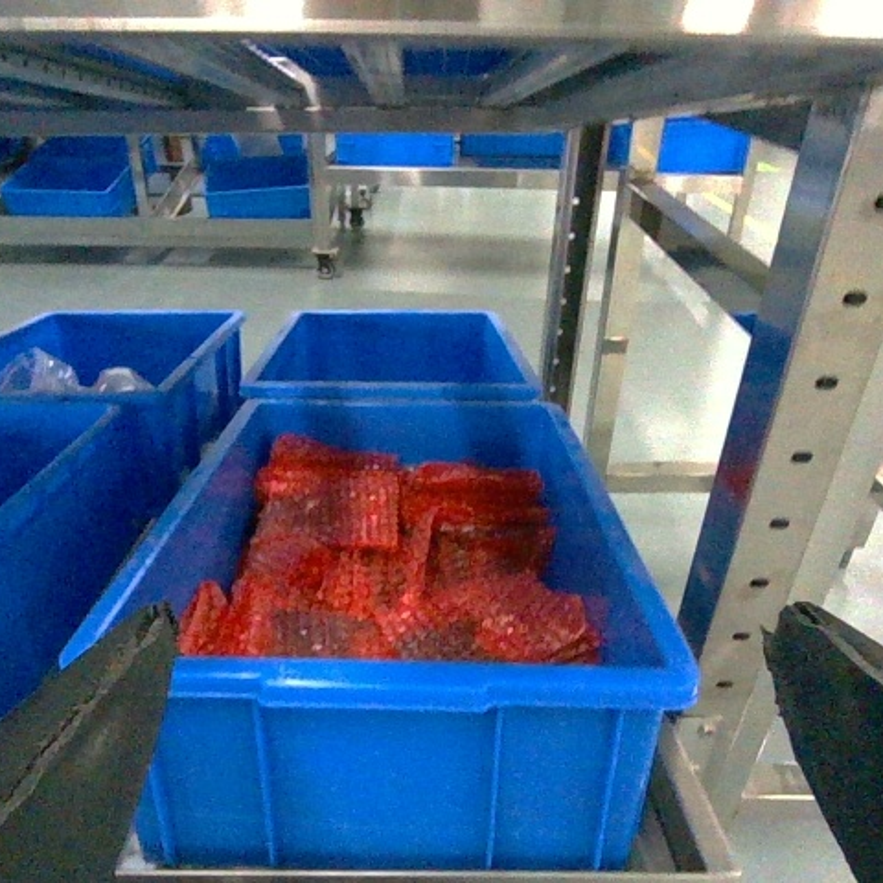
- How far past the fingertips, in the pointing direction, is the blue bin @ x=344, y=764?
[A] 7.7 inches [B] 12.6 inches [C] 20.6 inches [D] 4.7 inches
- [A]
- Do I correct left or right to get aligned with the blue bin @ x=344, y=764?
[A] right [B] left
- [B]
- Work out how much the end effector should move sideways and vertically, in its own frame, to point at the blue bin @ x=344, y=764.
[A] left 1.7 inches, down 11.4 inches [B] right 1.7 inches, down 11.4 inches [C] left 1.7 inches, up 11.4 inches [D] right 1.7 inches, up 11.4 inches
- [A]
